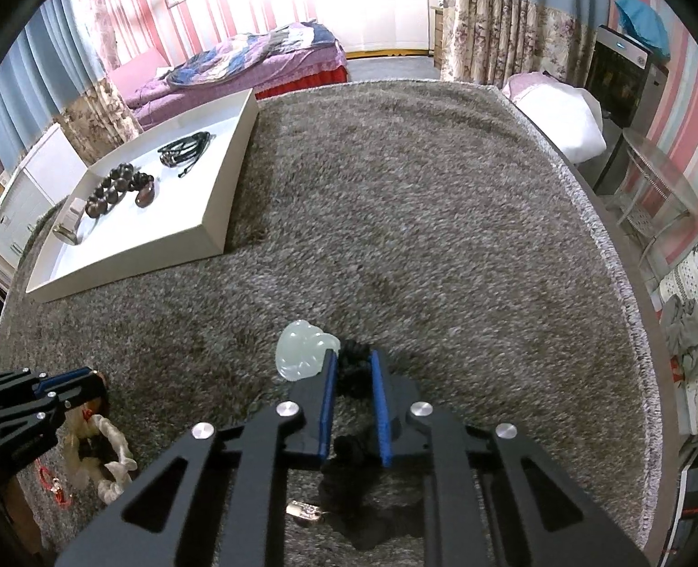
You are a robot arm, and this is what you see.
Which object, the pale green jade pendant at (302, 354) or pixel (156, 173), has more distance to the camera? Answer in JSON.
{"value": "pixel (156, 173)"}
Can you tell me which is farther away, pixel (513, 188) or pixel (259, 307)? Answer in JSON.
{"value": "pixel (513, 188)"}
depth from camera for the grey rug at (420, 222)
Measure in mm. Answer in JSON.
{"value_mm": 177}
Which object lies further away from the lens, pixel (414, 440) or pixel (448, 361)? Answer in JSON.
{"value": "pixel (448, 361)"}
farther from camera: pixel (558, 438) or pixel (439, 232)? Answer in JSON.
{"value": "pixel (439, 232)"}
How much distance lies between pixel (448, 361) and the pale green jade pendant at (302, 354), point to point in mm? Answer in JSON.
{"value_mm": 74}
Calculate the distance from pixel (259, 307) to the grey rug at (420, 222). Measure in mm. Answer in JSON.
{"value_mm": 115}
